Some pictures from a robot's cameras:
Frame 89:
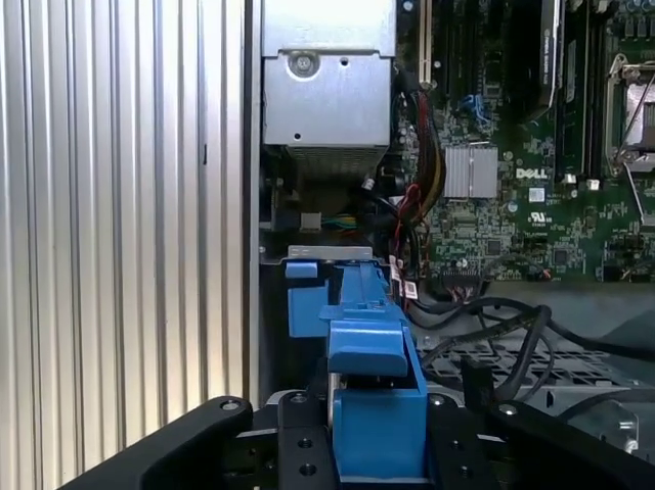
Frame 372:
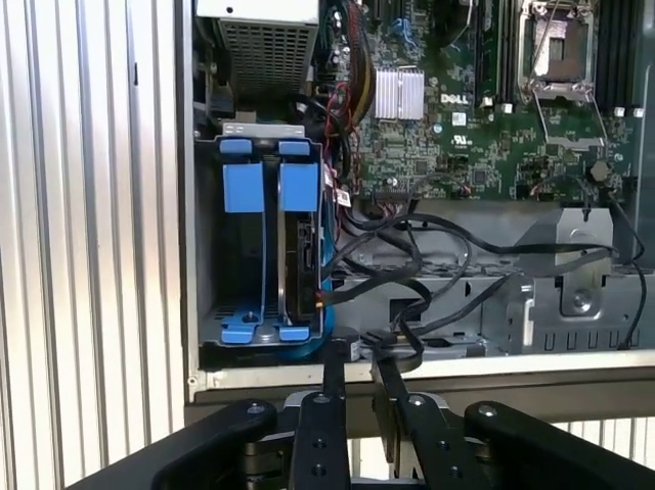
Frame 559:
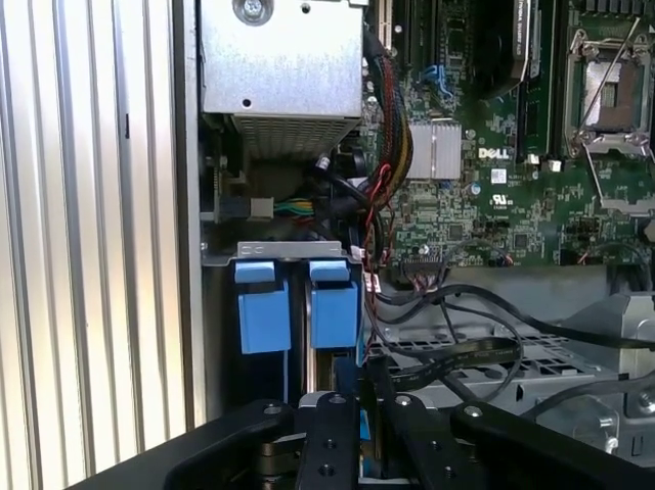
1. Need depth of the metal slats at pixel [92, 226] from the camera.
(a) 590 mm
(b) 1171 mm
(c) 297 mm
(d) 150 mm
(c)
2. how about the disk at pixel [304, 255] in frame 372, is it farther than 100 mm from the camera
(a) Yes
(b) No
(a)
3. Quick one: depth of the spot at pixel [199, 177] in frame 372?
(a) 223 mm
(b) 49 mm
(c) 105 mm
(a)
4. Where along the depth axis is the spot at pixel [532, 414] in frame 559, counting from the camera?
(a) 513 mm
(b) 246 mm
(b)
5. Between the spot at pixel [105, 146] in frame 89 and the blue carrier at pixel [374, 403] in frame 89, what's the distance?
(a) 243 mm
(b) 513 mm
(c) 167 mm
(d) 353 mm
(d)
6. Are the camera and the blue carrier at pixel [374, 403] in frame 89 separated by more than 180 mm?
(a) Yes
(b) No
(b)
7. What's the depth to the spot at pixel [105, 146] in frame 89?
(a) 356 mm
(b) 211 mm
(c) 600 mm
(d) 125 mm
(a)
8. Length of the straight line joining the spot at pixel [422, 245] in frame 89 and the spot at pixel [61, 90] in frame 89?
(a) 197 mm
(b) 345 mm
(b)
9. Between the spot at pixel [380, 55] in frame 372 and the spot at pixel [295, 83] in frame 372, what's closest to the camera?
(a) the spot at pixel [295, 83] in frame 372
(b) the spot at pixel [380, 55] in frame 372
(a)
